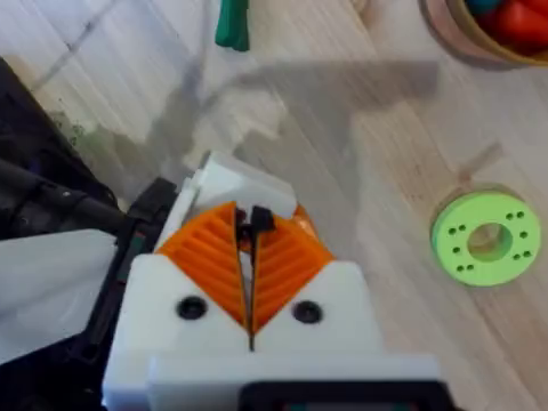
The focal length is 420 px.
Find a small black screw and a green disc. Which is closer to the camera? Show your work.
Small black screw: pixel (306, 309), depth ≈ 13.8 cm
Green disc: pixel (485, 264), depth ≈ 37.8 cm
Comparison: 13.8 < 37.8
Closer to the camera: small black screw
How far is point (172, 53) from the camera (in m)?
0.379
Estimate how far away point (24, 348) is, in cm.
19.0
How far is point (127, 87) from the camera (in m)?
0.391
